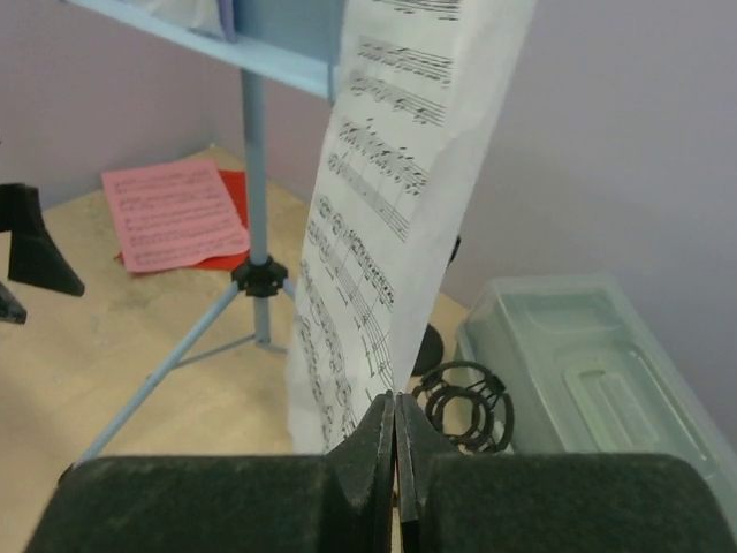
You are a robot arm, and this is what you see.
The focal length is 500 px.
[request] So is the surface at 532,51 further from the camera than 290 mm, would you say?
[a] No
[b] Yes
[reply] b
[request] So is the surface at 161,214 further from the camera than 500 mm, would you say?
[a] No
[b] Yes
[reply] b
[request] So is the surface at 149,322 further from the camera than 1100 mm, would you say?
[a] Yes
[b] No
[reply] b
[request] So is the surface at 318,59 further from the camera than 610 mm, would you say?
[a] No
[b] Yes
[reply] a
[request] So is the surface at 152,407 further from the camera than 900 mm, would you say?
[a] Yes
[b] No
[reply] b
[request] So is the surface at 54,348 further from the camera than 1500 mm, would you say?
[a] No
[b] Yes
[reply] a
